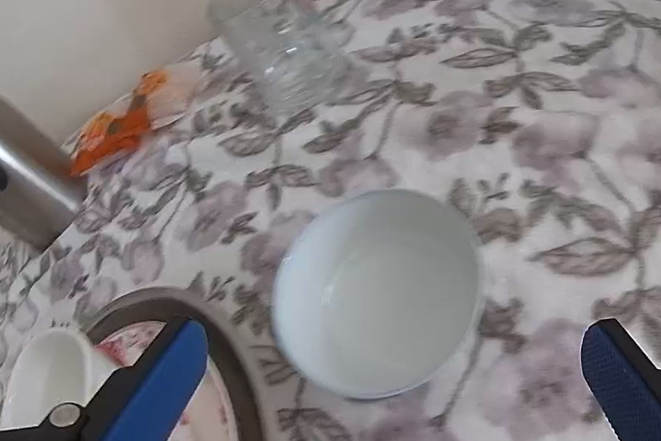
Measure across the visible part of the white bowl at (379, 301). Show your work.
True size ~ 11.8 cm
Edge pixels: (299, 373), (460, 212)
Apparent size = sqrt((460 - 299)**2 + (373 - 212)**2) = 228 px
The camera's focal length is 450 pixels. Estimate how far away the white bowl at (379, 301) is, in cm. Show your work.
Distance = focal length * true size / apparent size = 450 * 11.8 / 228 = 23.3 cm
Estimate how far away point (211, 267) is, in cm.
33.2
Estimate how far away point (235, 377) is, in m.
0.217
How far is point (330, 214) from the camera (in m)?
0.258
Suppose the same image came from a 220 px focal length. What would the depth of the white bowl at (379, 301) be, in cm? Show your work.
Distance = focal length * true size / apparent size = 220 * 11.8 / 228 = 11.4 cm
